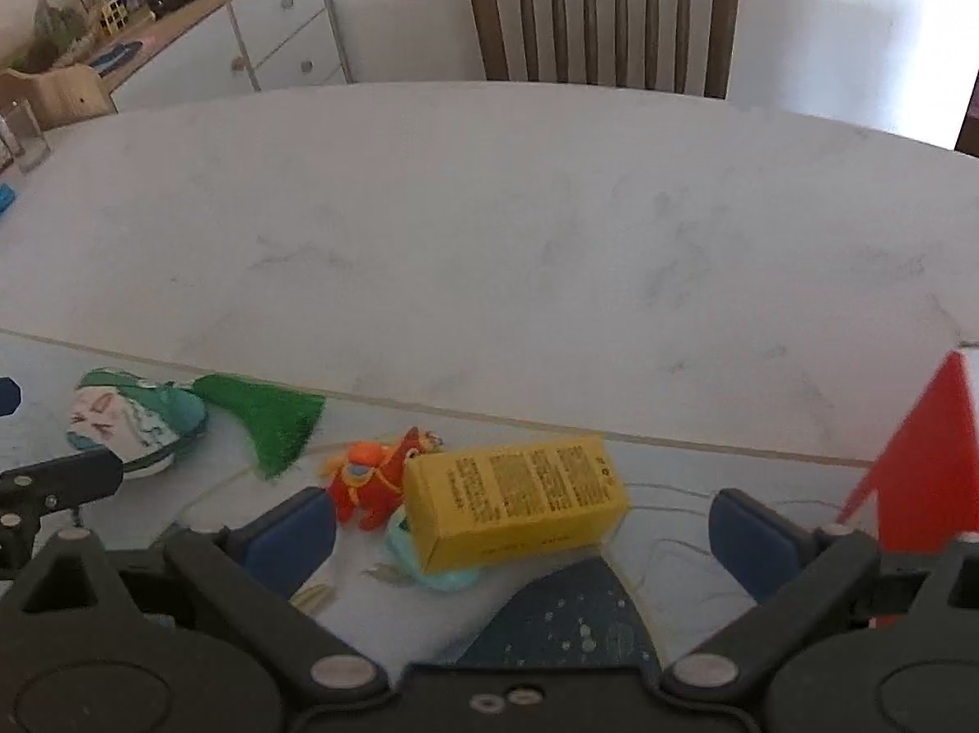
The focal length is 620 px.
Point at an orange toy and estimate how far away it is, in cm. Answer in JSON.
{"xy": [375, 474], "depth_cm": 23.7}
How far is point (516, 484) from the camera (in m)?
0.198
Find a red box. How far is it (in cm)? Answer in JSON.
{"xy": [927, 465], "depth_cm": 14.3}
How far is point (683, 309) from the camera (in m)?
0.298
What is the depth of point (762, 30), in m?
0.944
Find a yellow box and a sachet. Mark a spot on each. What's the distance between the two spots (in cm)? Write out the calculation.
Yellow box: pixel (515, 502), depth ≈ 19.3 cm
Sachet: pixel (127, 424), depth ≈ 23.6 cm
Difference across the image ≈ 18.0 cm
Depth difference = 23.6 - 19.3 = 4.3 cm
Total distance = √(difference across the image² + depth difference²) = √(18.0² + 4.3²) = 18.5 cm
